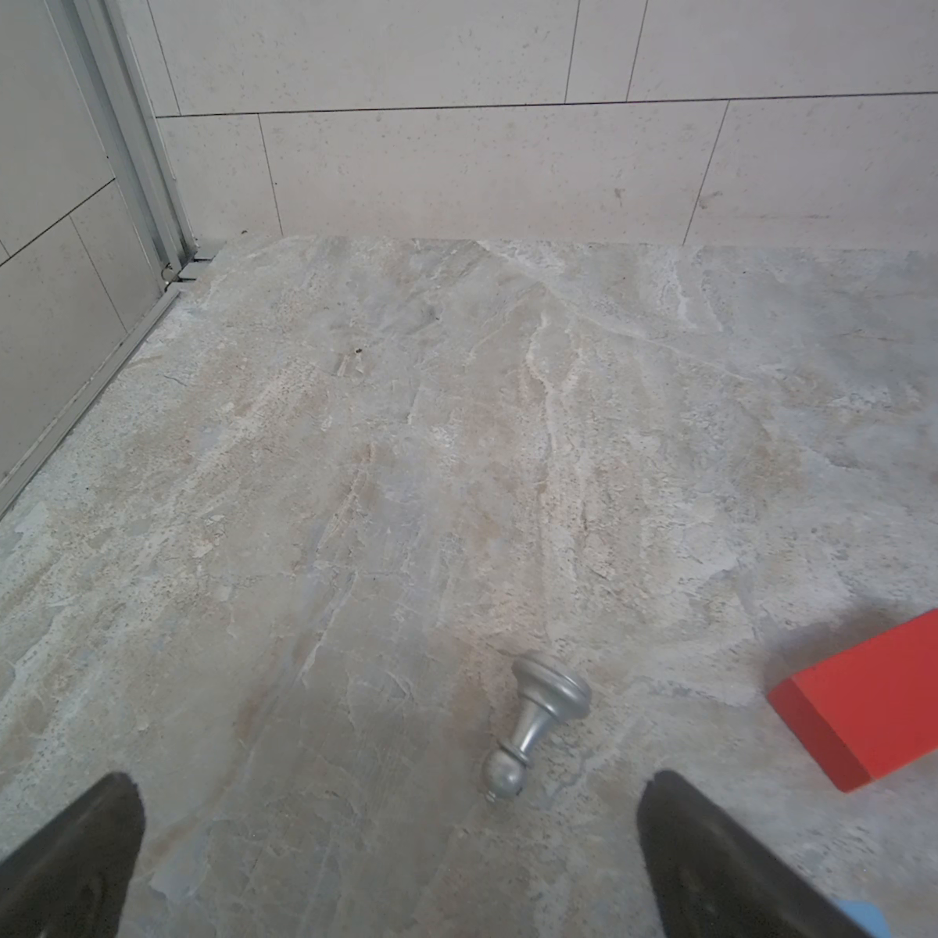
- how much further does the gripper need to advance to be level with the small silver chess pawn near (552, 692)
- 45mm
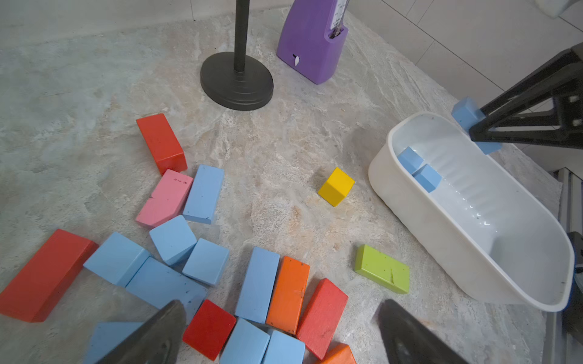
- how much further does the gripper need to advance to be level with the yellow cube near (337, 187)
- 155mm
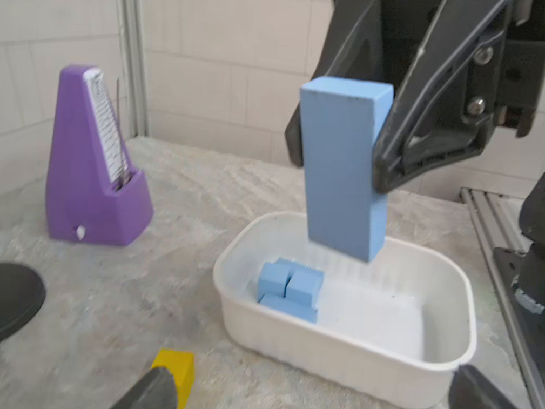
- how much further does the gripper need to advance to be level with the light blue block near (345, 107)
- 54mm
